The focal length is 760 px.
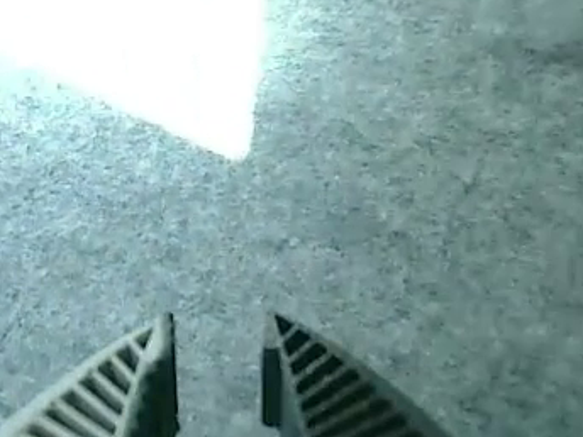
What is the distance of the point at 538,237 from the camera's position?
19.2 centimetres

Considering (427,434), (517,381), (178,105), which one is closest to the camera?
(427,434)

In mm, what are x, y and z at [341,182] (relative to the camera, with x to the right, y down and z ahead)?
(14, -10, 210)

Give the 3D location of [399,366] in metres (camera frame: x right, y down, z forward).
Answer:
(0.026, 0.036, 0.185)

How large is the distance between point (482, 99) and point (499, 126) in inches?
0.41

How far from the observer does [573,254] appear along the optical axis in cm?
18.8

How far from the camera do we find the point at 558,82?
0.690ft

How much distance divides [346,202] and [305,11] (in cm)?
7.9

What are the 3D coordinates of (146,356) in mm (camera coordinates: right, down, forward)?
(-22, 21, 115)

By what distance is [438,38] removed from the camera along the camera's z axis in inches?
8.95

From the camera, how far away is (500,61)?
21.8 centimetres

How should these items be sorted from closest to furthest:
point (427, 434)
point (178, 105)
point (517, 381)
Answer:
point (427, 434), point (517, 381), point (178, 105)

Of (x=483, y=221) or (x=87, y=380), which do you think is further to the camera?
(x=483, y=221)

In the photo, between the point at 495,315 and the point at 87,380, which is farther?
the point at 495,315

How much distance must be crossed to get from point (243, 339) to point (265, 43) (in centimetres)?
10.3

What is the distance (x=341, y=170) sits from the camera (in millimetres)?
212

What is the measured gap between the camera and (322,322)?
19.4 cm

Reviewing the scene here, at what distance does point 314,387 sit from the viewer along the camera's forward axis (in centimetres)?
11.1

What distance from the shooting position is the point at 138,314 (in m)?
0.21

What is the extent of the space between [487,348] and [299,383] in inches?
3.23

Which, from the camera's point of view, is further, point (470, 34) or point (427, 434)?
point (470, 34)

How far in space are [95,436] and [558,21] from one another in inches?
7.15

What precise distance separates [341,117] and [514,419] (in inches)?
3.72
